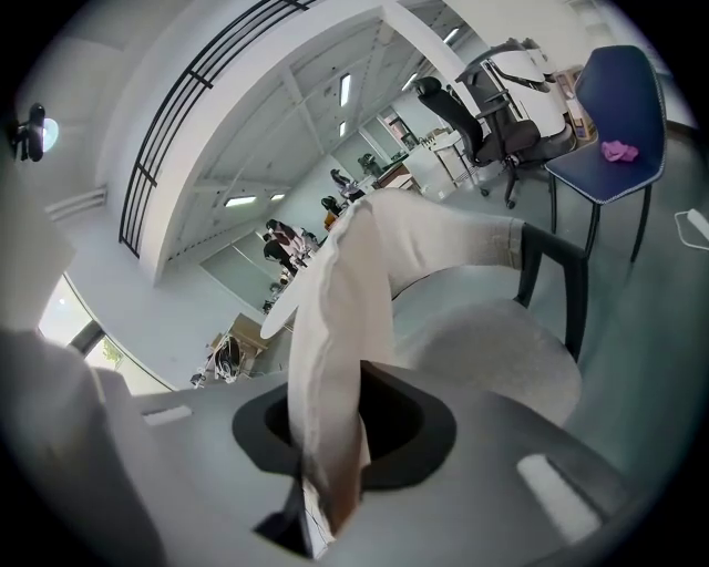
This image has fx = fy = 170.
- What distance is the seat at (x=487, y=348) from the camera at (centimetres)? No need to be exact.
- 27cm
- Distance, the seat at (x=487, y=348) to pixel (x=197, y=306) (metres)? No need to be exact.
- 4.00m
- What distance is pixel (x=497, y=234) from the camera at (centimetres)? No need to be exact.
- 23cm
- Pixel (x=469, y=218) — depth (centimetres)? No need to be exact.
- 27cm
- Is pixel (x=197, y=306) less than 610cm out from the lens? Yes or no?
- Yes
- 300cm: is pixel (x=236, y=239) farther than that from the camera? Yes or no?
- Yes
